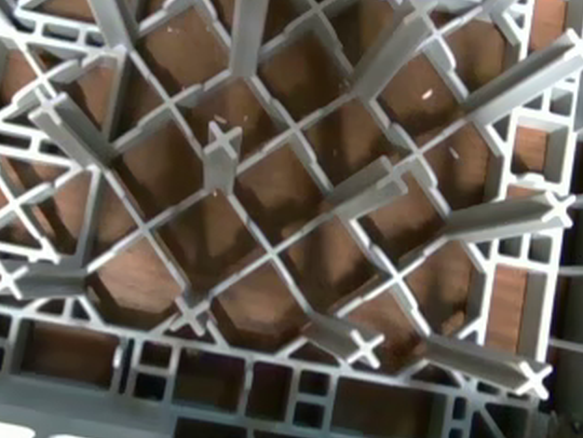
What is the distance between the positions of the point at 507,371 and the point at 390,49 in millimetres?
118

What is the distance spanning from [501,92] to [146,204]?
6.13 inches

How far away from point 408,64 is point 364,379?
0.475ft

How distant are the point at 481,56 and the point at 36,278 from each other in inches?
8.72

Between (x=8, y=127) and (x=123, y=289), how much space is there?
85 mm

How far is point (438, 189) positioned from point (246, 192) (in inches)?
3.50

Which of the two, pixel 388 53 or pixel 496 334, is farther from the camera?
pixel 496 334

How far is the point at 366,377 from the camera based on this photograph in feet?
0.86

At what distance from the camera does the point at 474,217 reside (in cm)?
24.7

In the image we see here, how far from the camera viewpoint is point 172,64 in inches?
10.77

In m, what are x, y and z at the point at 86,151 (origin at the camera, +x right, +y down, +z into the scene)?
(-0.077, -0.025, 0.222)

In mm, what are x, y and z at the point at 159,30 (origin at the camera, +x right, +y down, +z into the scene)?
(-60, -86, 273)

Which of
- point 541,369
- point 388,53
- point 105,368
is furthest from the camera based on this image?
point 105,368

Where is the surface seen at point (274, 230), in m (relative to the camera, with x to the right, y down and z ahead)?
(-0.008, 0.005, 0.271)

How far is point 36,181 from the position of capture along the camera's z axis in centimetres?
26.0

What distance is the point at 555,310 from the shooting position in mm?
283

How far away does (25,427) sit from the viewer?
196 mm

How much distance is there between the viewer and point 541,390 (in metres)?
0.26

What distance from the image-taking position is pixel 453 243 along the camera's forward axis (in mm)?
282

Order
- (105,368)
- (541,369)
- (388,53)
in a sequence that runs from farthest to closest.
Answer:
(105,368) > (388,53) > (541,369)

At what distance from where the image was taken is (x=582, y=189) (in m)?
0.29

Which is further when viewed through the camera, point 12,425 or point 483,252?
point 483,252

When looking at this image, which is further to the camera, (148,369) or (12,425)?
(148,369)
